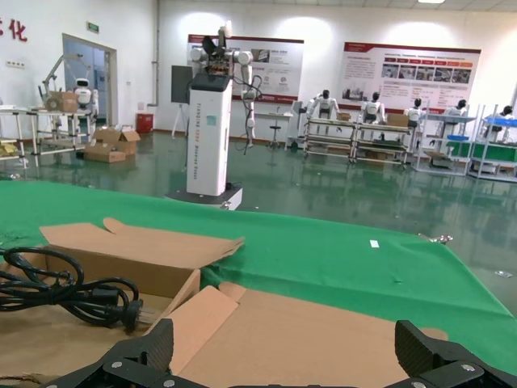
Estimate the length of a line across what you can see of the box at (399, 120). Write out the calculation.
Actual span ≈ 34.8 cm
Edges: (387, 119), (408, 121)
Span in pixels = √((408 − 387)² + (121 − 119)²) = 21 px
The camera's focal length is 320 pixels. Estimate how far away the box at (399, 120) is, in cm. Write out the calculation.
Depth = focal length × actual span / span in pixels = 320 × 34.8 / 21 = 530.3 cm
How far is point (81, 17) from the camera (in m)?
5.293
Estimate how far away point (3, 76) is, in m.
4.380
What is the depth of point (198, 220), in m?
0.764
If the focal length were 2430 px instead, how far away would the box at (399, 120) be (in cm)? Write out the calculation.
Depth = focal length × actual span / span in pixels = 2430 × 34.8 / 21 = 4026.9 cm
